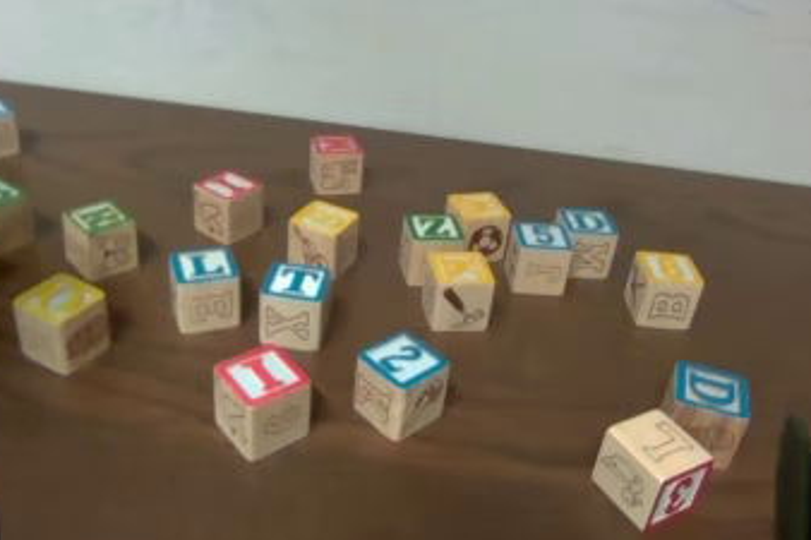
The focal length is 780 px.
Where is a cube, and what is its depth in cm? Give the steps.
Position in the image: (656, 462)
Edges: (611, 427), (690, 507)
Apparent size = sqrt((690 - 611)^2 + (507 - 427)^2) = 112 px
True size: about 4.4 cm
Depth = focal length * true size / apparent size = 780 * 4.4 / 112 = 30.6 cm
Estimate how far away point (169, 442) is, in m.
0.325
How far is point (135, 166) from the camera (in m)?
0.535
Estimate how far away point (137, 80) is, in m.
0.632
